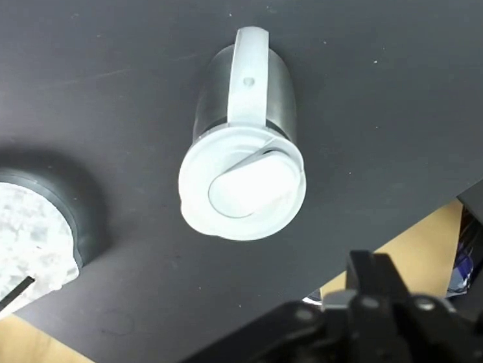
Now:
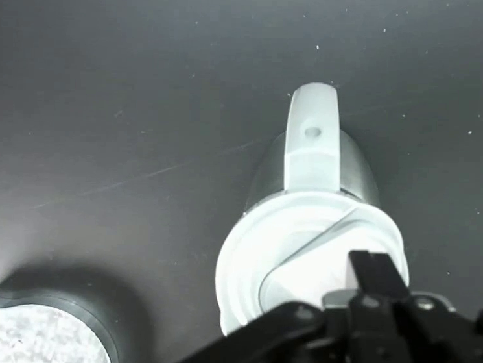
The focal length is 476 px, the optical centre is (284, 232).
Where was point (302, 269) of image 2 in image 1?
[237, 178]
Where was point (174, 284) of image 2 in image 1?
[125, 171]
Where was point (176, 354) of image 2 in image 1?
[126, 228]
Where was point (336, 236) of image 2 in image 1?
[261, 158]
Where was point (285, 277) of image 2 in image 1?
[227, 183]
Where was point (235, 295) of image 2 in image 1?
[191, 195]
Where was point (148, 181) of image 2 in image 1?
[103, 80]
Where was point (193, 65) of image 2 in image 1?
out of view
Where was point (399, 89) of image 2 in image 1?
[322, 20]
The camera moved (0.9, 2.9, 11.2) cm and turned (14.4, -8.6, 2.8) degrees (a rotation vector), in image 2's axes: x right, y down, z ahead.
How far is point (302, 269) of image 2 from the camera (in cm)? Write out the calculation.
Match in image 1: (237, 178)
Lens distortion: small
Without the rotation = (237, 178) rotated by (-14.4, 8.6, -2.8) degrees = (309, 299)
Parallax in y = 299 - 269 = 30 px
Pixels from centre = 299 - 232 = 67 px
Depth = (focal length * move down - pixels from centre * move ahead) / parallax = (476 * 2.9 - 67 * 11.2) / 30 = (1380.4 - 750.4) / 30 = 630 / 30 = 21.0 cm
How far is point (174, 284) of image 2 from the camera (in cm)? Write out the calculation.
Match in image 1: (125, 171)
Lens distortion: small
Without the rotation = (125, 171) rotated by (-14.4, 8.6, -2.8) degrees = (202, 297)
Parallax in x = 202 - 174 = 28 px
Pixels from centre = 202 - 284 = -82 px
Depth = (focal length * move right - pixels from centre * move ahead) / parallax = (476 * 0.9 - (-82) * 11.2) / 28 = (428.4 - (-918.4)) / 28 = 1346.8 / 28 = 48.1 cm
